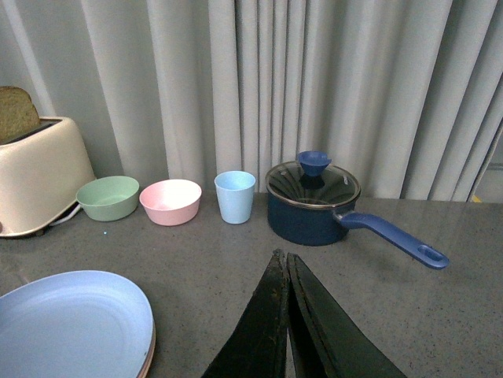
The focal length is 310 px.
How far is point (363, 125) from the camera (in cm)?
63.1
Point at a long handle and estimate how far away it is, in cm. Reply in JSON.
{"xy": [393, 237], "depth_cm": 40.5}
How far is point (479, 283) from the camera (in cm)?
46.8
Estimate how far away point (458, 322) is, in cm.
40.9
